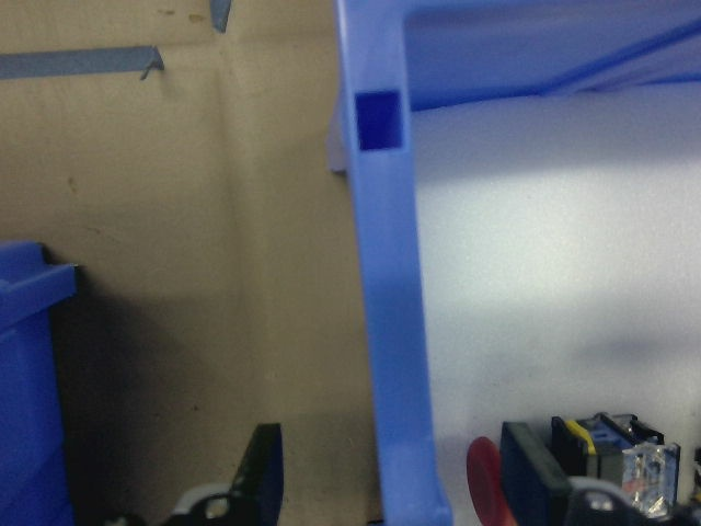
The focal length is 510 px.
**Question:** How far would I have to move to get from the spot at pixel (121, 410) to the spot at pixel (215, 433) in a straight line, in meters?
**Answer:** roughly 0.044 m

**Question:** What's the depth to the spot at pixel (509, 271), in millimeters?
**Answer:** About 216 mm from the camera.

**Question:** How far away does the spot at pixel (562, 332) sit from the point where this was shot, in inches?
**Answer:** It's about 8.8 in away.

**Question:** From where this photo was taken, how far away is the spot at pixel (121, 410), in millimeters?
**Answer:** 235 mm or so.

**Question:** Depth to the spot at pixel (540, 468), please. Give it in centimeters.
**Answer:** I'd estimate 12.5 cm.

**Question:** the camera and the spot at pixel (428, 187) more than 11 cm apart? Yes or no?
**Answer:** yes

